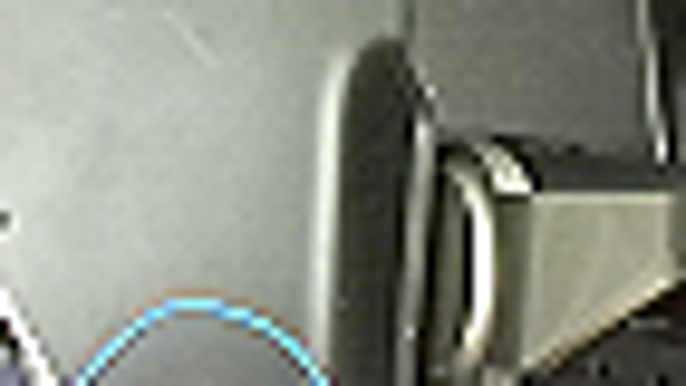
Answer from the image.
camera to the surface at (53, 255) distance pls
[A] 39.7 cm [B] 18.1 cm
Answer: [A] 39.7 cm
distance camera the surface at (14, 313)
[A] 16.3 cm [B] 39.0 cm [C] 25.2 cm
Answer: [B] 39.0 cm
Depth estimate for the surface at (24, 332), please.
[A] 58.7 cm [B] 17.2 cm [C] 25.9 cm [D] 39.0 cm
Answer: [D] 39.0 cm
depth of the surface at (198, 62)
[A] 42.6 cm [B] 25.7 cm [C] 70.6 cm [D] 15.5 cm
Answer: [A] 42.6 cm
Would the surface at (82, 313) be more than 76 cm from the camera in this shot?
[A] No [B] Yes
Answer: [A] No
How far are the surface at (198, 62) and the surface at (14, 313) from each other?
[A] 49.5 cm [B] 26.0 cm [C] 94.1 cm [D] 13.7 cm
Answer: [D] 13.7 cm
Looking at this photo, what's the depth of the surface at (91, 130)?
[A] 21.3 cm [B] 40.9 cm [C] 78.6 cm
Answer: [B] 40.9 cm
